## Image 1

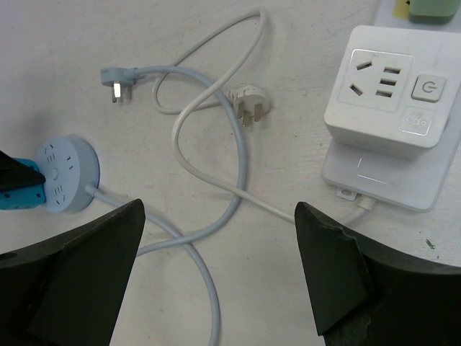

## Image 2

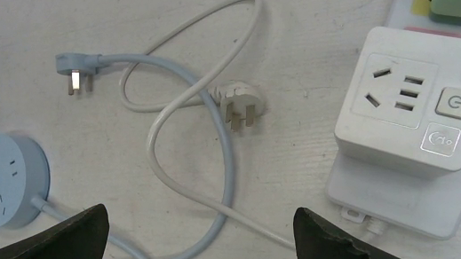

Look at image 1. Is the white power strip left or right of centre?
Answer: Right.
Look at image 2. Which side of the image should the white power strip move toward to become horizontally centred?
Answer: Left.
